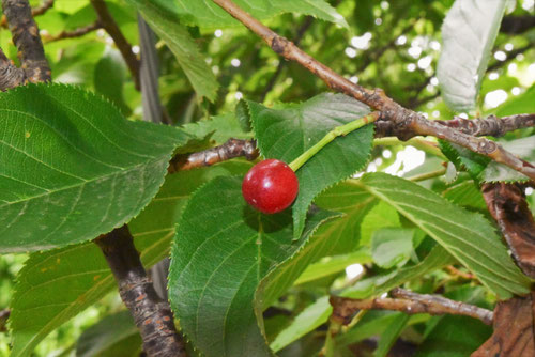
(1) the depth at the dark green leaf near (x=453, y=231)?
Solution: Looks like 0.228 m.
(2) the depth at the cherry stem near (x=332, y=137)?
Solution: Looks like 0.195 m.
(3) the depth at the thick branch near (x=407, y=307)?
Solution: Looks like 0.261 m.
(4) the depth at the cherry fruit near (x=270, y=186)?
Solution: Looks like 0.182 m.
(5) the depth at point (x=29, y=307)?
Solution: Looks like 0.221 m.
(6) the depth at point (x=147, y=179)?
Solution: Looks like 0.196 m.
